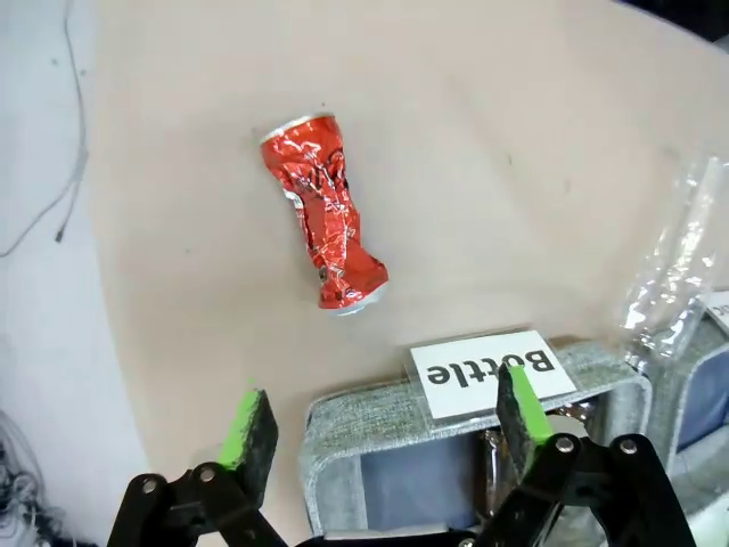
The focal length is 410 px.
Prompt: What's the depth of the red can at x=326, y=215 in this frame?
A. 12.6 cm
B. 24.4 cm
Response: B.

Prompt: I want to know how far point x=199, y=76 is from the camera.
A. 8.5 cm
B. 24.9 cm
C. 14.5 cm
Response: B.

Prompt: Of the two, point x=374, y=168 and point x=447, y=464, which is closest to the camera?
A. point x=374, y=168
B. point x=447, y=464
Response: A.

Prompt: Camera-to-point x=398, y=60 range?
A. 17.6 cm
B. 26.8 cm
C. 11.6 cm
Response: B.

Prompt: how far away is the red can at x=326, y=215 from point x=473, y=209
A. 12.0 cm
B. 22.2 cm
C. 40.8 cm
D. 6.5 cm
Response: A.

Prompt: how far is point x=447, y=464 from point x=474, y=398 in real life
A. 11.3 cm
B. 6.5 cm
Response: A.

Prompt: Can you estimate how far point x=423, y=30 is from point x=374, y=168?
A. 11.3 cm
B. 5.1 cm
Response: A.

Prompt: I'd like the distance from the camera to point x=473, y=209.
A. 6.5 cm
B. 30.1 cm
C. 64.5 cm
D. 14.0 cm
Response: B.

